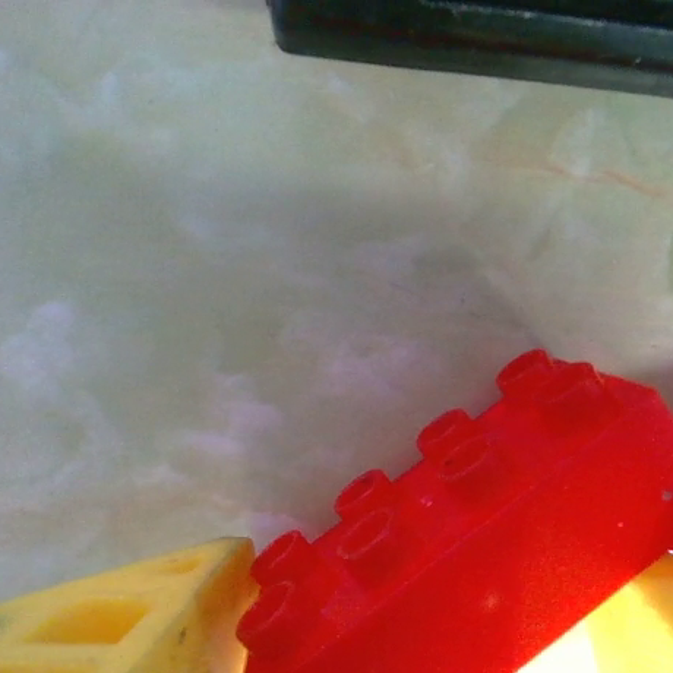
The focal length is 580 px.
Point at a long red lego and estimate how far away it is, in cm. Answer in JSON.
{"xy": [457, 566], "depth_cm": 7.1}
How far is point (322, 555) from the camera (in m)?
0.086
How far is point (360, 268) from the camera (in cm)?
9.4
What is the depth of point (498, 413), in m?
0.093
